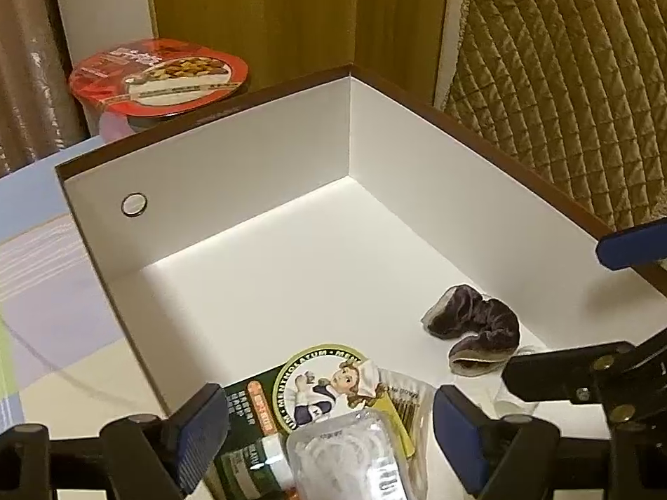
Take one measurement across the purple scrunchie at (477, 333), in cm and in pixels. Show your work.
Actual size ≈ 5.1 cm
Edge pixels: (447, 355), (501, 301)
Apparent size = sqrt((501 - 447)^2 + (355 - 301)^2) = 76 px
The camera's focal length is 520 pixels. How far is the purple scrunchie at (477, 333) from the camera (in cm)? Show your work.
Distance from the camera = focal length * actual size / apparent size = 520 * 5.1 / 76 = 34.9 cm
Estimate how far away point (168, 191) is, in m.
0.37
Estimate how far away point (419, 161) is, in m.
0.39
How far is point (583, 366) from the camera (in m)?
0.15
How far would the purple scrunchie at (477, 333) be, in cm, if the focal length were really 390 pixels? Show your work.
Distance from the camera = focal length * actual size / apparent size = 390 * 5.1 / 76 = 26.2 cm
